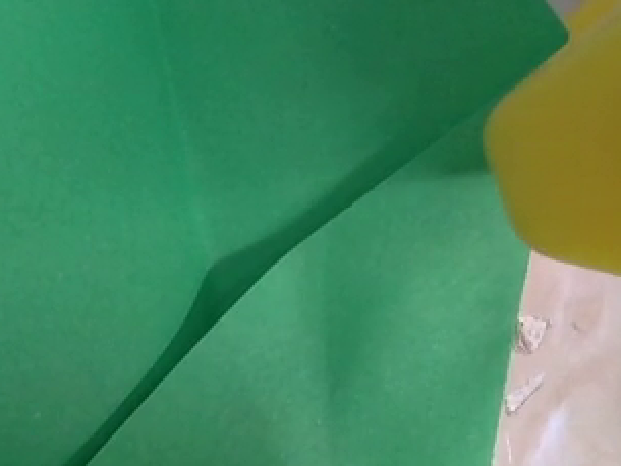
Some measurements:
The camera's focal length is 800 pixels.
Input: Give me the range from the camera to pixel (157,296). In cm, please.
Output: It's 9.4 centimetres away.
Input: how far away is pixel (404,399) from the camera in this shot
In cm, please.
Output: Depth: 11.4 centimetres.
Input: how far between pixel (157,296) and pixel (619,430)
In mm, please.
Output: My estimate is 96 millimetres.
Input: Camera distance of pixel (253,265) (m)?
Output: Estimated at 0.102 metres.
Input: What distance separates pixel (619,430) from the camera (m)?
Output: The camera is 0.146 metres from pixel (619,430).
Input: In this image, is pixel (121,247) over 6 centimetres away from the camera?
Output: yes
